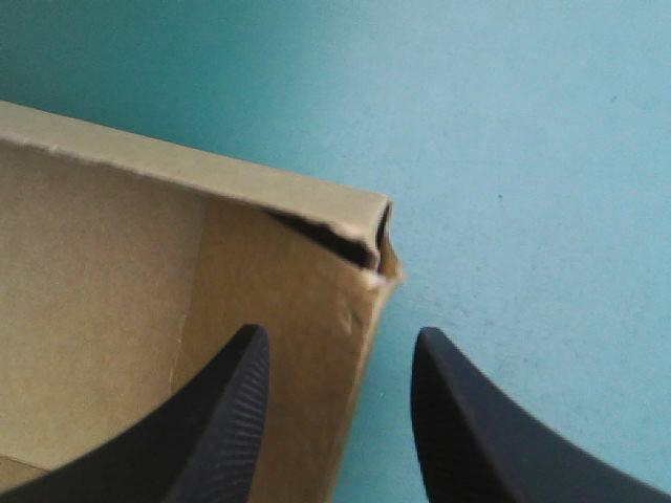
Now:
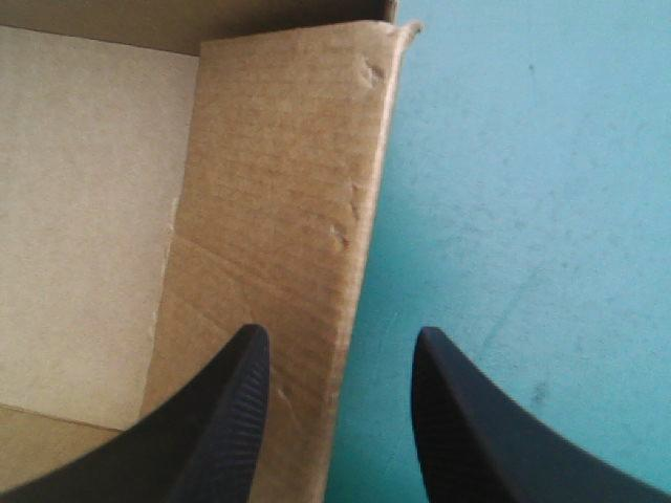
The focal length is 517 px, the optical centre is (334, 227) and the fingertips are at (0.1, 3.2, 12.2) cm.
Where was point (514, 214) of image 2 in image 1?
[484, 313]
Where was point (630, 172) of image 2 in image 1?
[579, 286]
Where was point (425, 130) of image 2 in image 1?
[413, 238]
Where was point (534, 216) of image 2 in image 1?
[501, 316]
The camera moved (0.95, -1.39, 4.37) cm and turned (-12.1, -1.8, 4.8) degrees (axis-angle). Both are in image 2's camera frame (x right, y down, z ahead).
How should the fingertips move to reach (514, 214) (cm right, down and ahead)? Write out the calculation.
Match in image 1: (484, 313)
Lens distortion: small
With the camera's turn undone = (484, 313) rotated by (12.1, 1.8, -4.8) degrees = (502, 190)
Disparity in y = 190 − 214 = -24 px
Pixels from centre = 190 − 227 = -37 px
Depth = (focal length × move down − pixels from centre × move ahead) / disparity = (517 × (-1.39) − (-37) × 4.37) / (-24) = (-718.63 − (-161.69)) / (-24) = -556.94 / (-24) = 23.2 cm
Right of the camera = (x − centre x) × depth / focal length = (514 − 334) × 23.2 / 517 = 8.1 cm
Down from the camera = (y − centre y) × depth / focal length = (214 − 227) × 23.2 / 517 = -0.6 cm
From the fingertips = (right, down, depth) − fingertips = (8.1, -0.6, 23.2) − (0.1, 3.2, 12.2) = (8.0, -3.8, 11.0) cm
Between the fingers? no
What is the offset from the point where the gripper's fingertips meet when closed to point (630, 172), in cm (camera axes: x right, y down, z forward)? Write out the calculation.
Match in image 1: (579, 286)
Lens distortion: small
With the camera's turn undone = (579, 286) rotated by (12.1, 1.8, -4.8) degrees = (599, 155)
Disparity in x = 599 − 630 = -31 px
Pixels from centre = 599 − 334 = 265 px
Depth = (focal length × move right − pixels from centre × move ahead) / disparity = (517 × 0.95 − 265 × 4.37) / (-31) = (491.15 − 1158.05) / (-31) = -666.9 / (-31) = 21.5 cm
Right of the camera ≈ 12.1 cm
Down from the camera ≈ -2.3 cm
From the fingertips = (right, down, depth) − fingertips = (12.1, -2.3, 21.5) − (0.1, 3.2, 12.2) = (12.0, -5.5, 9.3) cm
Between the fingers? no
